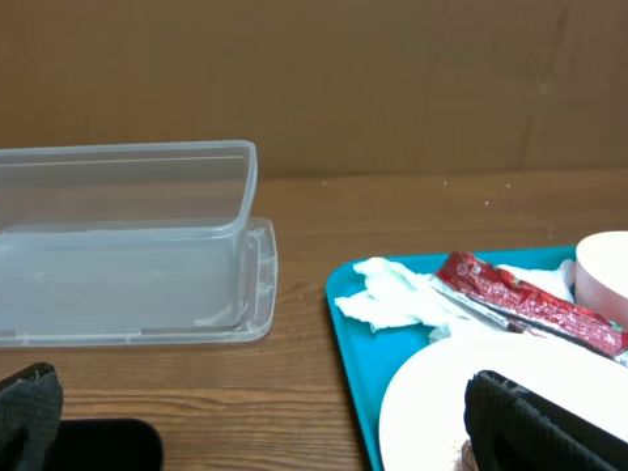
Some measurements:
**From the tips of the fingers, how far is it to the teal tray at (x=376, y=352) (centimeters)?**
23.9 cm

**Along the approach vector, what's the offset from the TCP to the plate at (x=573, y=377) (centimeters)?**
13.1 cm

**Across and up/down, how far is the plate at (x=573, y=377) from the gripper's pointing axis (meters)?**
0.196 m to the right, 0.127 m down

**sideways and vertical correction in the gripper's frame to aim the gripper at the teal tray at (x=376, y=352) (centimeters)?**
8.1 cm to the right, 14.3 cm down

